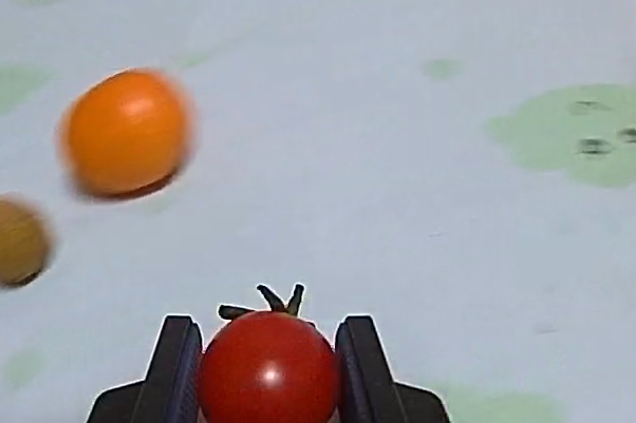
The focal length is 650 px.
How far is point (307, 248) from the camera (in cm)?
16.8
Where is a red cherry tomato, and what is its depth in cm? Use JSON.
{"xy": [270, 370], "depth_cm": 10.7}
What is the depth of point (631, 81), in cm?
19.0
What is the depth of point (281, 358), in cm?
10.8
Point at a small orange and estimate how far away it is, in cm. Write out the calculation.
Location: (130, 127)
Opposite edges: (69, 163), (188, 103)
Span in the image = sqrt((188 - 69)^2 + (163 - 103)^2) = 133 px
True span ≈ 4.0 cm
Depth = focal length * true span / span in the image = 650 * 4.0 / 133 = 19.5 cm
